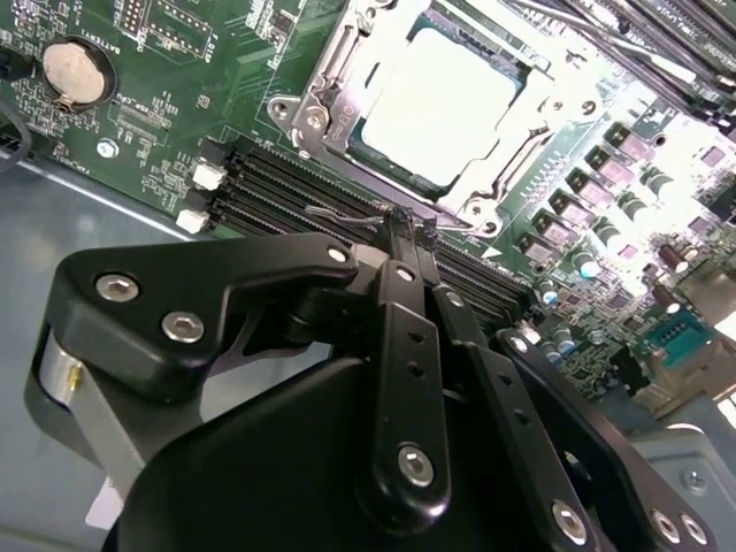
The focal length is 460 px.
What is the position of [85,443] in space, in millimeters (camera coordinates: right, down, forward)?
(-48, 29, 77)

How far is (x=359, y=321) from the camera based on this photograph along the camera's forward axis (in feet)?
0.36

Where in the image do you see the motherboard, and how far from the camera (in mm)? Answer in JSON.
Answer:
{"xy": [151, 148], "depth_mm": 173}

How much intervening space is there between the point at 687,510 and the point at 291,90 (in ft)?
0.52

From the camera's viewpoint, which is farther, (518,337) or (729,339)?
(729,339)

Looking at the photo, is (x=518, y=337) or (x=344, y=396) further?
(x=518, y=337)

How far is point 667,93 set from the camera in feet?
0.50

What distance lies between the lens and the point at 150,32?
151mm

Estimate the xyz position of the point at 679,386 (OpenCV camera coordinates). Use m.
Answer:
(0.143, 0.052, 0.206)

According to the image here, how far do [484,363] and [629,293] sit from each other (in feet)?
0.48

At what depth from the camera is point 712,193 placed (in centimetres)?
17.7

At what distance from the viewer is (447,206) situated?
176mm

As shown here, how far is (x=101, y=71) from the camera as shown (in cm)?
15.3

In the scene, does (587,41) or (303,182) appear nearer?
(587,41)

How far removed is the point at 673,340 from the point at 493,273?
3.71 inches

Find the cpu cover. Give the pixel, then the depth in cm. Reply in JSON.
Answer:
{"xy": [326, 110], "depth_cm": 15.7}

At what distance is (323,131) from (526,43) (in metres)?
0.07

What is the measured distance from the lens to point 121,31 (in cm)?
15.1

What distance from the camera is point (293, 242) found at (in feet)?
0.35

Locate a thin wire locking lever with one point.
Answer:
[351,220]
